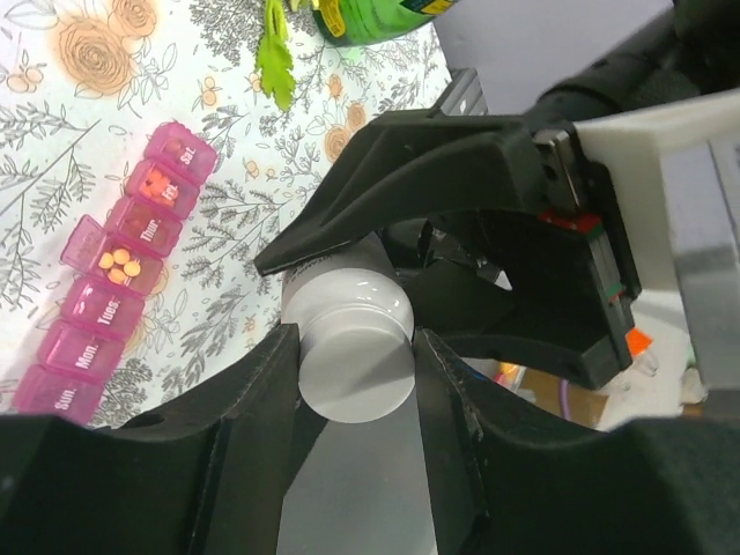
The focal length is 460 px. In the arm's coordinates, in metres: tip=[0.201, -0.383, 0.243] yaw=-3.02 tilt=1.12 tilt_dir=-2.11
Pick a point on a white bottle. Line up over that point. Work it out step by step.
White bottle: at (345, 300)
Going straight down, the gripper lands at: (356, 336)
Error right in the image ≈ 0.002 m
Error up in the image ≈ 0.011 m
Image right, in the arm's axes = (cos(yaw), sin(yaw)) = (cos(-3.02), sin(-3.02)) = (-0.993, -0.121)
Image up, in the arm's axes = (-sin(yaw), cos(yaw)) = (0.121, -0.993)
Move = error right × image right + error up × image up = 0.002 × (-0.993, -0.121) + 0.011 × (0.121, -0.993) = (-0.001, -0.011) m
New position = tip + move = (0.201, -0.383) + (-0.001, -0.011) = (0.200, -0.394) m
Length of the move = √((-0.001)² + (-0.011)²) = 0.011 m
Lined up before moving (within 0.02 m)? 0.011 < 0.02, so yes
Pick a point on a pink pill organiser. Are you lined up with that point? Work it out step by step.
Pink pill organiser: at (119, 254)
Going straight down, the gripper lands at: (356, 336)
Error right in the image ≈ 0.015 m, ignoring height (the point only appears left of the landing spot because of the viewpoint)
Error up in the image ≈ 0.021 m
Image right, in the arm's axes = (cos(yaw), sin(yaw)) = (cos(-3.02), sin(-3.02)) = (-0.993, -0.121)
Image up, in the arm's axes = (-sin(yaw), cos(yaw)) = (0.121, -0.993)
Move = error right × image right + error up × image up = 0.015 × (-0.993, -0.121) + 0.021 × (0.121, -0.993) = (-0.012, -0.023) m
New position = tip + move = (0.201, -0.383) + (-0.012, -0.023) = (0.189, -0.406) m
Length of the move = √((-0.012)² + (-0.023)²) = 0.026 m
Lined up (within 0.02 m)? 0.026 ≥ 0.02, so no
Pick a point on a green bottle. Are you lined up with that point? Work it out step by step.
Green bottle: at (348, 22)
Going straight down, the gripper lands at: (356, 336)
Error right in the image ≈ 0.191 m
Error up in the image ≈ 0.216 m
Image right, in the arm's axes = (cos(yaw), sin(yaw)) = (cos(-3.02), sin(-3.02)) = (-0.993, -0.121)
Image up, in the arm's axes = (-sin(yaw), cos(yaw)) = (0.121, -0.993)
Move = error right × image right + error up × image up = 0.191 × (-0.993, -0.121) + 0.216 × (0.121, -0.993) = (-0.164, -0.238) m
New position = tip + move = (0.201, -0.383) + (-0.164, -0.238) = (0.037, -0.621) m
Length of the move = √((-0.164)² + (-0.238)²) = 0.289 m
Lined up (within 0.02 m)? 0.289 ≥ 0.02, so no
